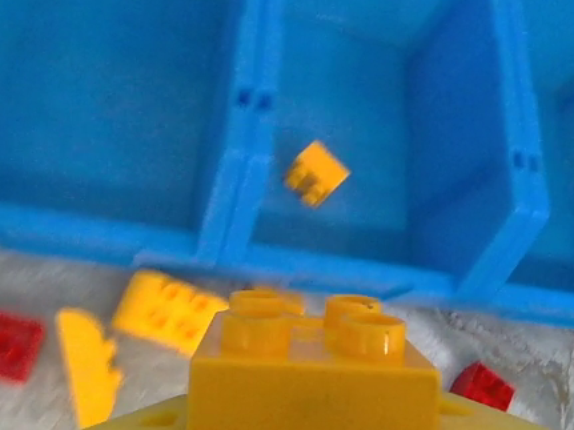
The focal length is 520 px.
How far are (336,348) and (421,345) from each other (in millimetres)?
301

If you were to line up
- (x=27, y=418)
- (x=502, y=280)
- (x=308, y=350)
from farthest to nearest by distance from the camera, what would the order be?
(x=502, y=280)
(x=27, y=418)
(x=308, y=350)

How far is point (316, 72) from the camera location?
40.0 centimetres

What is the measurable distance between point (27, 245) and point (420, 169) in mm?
255

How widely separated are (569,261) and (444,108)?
168mm

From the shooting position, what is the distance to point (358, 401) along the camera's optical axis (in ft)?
0.21

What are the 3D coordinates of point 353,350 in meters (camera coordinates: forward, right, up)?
(0.068, 0.009, -0.018)

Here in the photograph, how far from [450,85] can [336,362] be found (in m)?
0.32

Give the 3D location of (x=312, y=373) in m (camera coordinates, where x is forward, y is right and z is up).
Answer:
(0.063, 0.003, -0.019)

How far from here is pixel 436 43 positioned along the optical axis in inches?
14.87

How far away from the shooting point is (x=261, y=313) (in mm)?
73

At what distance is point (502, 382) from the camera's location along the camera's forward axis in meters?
0.34

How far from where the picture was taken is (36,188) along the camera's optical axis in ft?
1.02

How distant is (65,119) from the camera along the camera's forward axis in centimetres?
33.1

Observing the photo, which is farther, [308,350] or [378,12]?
[378,12]

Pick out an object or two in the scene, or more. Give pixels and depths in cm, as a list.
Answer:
- orange-yellow brick [308,422]: 6.3 cm
- containers [257,117]: 24.3 cm
- orange brick [317,172]: 33.6 cm

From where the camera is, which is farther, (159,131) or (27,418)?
(159,131)

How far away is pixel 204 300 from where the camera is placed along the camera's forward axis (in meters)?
0.28
